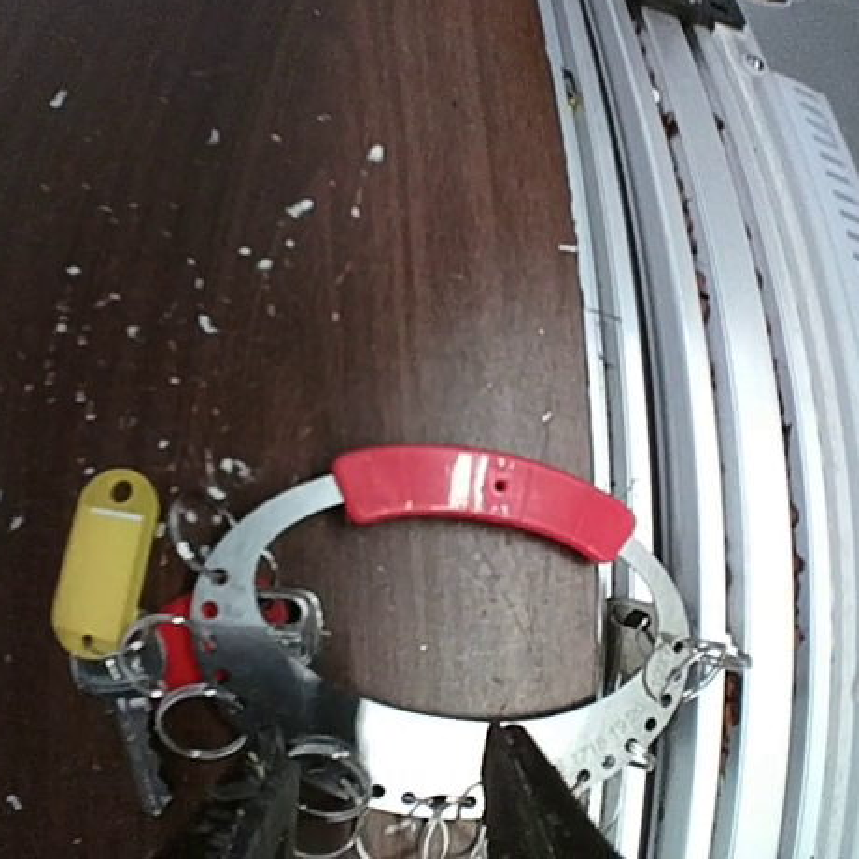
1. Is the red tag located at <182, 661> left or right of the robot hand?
Left.
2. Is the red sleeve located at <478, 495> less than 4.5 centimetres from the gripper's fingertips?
No.
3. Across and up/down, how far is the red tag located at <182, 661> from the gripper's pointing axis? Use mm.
Left 50 millimetres and down 23 millimetres.
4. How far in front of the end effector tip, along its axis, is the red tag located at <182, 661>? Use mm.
About 39 millimetres.
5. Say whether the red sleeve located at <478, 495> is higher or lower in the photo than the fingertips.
Higher.
